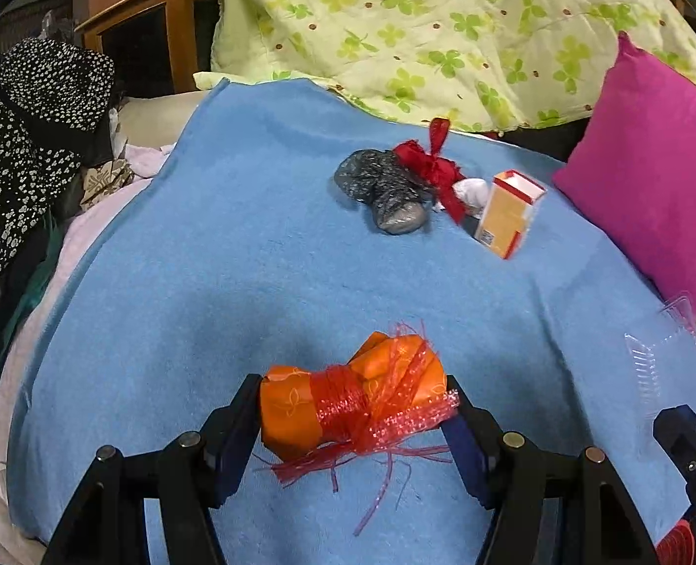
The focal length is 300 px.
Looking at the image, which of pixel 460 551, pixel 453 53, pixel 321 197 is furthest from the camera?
pixel 453 53

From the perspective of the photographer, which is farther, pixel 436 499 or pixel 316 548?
pixel 436 499

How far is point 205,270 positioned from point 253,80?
0.517m

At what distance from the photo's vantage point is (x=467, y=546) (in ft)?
0.413

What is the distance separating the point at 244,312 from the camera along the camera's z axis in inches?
9.50

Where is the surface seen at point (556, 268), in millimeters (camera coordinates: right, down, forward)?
(237, -20, 288)

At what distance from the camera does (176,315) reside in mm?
233

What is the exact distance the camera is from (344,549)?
0.128 metres

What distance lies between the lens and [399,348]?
0.107 metres

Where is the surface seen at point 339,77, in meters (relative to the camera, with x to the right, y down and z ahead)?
(-0.021, -0.514, 0.633)

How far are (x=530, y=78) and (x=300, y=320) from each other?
2.799 feet

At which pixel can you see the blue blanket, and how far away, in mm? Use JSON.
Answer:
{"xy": [250, 269], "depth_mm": 274}

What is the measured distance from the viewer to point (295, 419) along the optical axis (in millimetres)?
88

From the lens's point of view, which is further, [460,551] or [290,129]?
[290,129]

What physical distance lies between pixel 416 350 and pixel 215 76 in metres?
0.793

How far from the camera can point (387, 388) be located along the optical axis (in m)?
0.094

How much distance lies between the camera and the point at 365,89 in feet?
2.111

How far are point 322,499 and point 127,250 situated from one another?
328mm
